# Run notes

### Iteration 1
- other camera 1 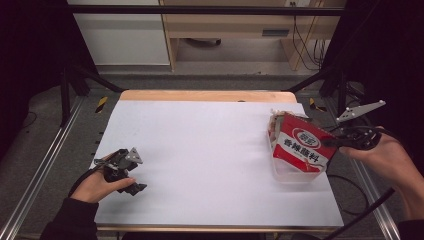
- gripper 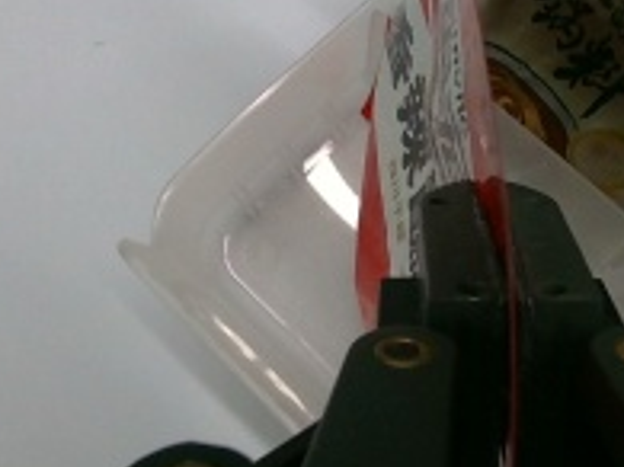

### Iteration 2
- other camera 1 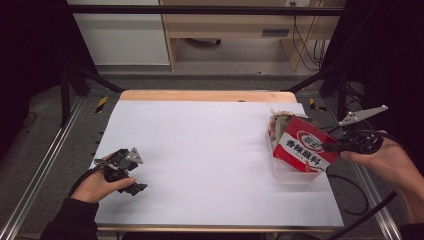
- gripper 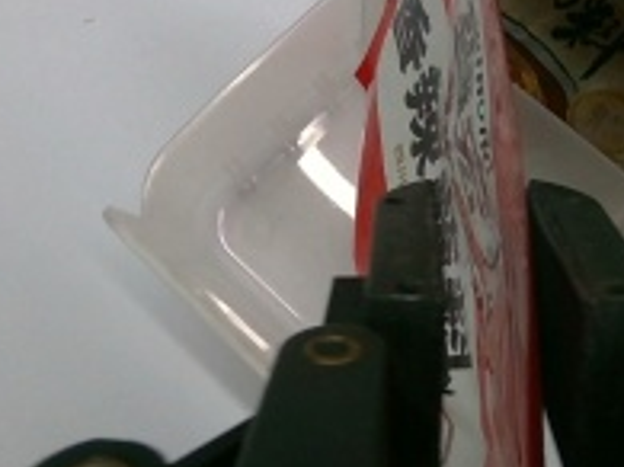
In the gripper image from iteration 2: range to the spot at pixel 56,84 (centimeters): 32
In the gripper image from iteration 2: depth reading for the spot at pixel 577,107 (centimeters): 23
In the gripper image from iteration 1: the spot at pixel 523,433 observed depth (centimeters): 8
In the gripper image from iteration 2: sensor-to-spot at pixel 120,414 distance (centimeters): 28
